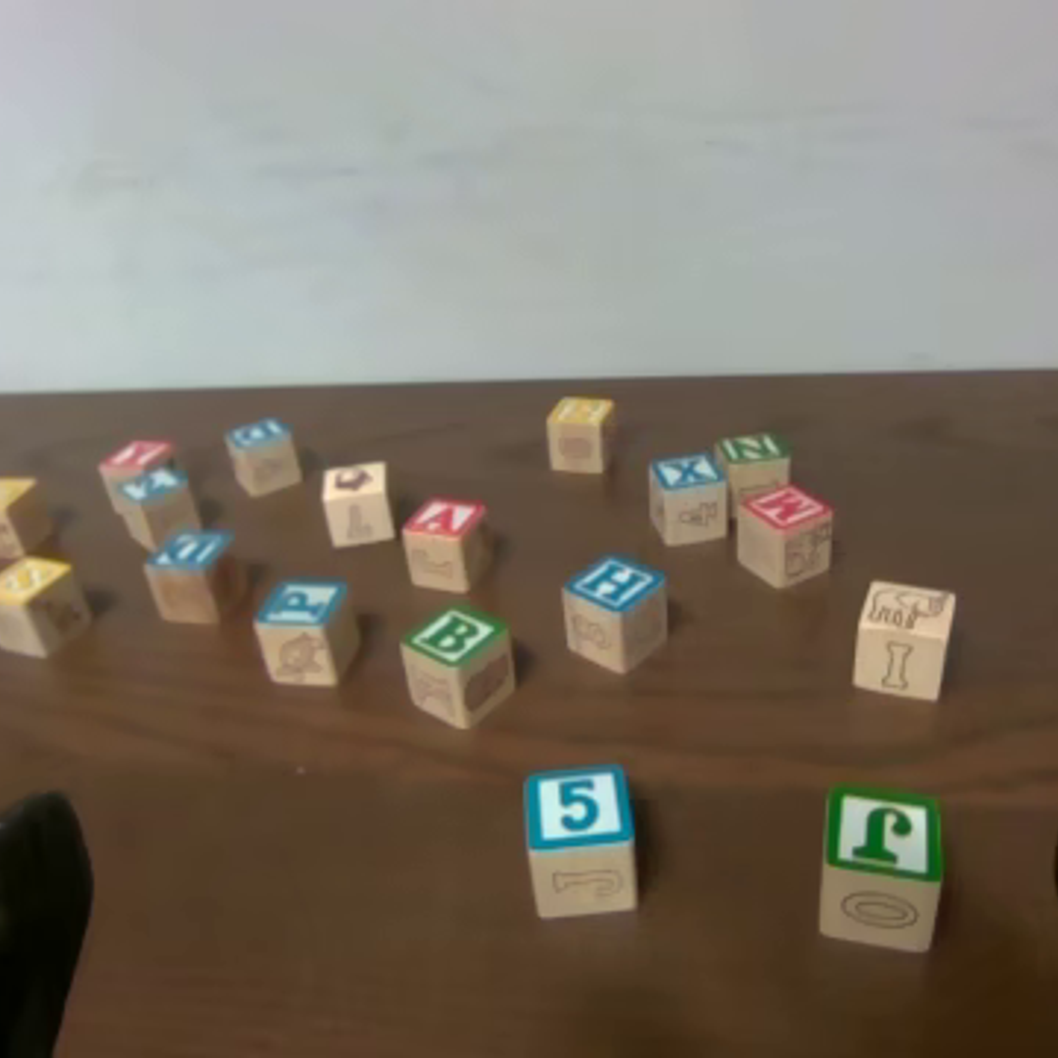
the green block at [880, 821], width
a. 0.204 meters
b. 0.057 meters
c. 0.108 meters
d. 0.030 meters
d. 0.030 meters
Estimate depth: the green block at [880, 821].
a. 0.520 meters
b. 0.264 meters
b. 0.264 meters
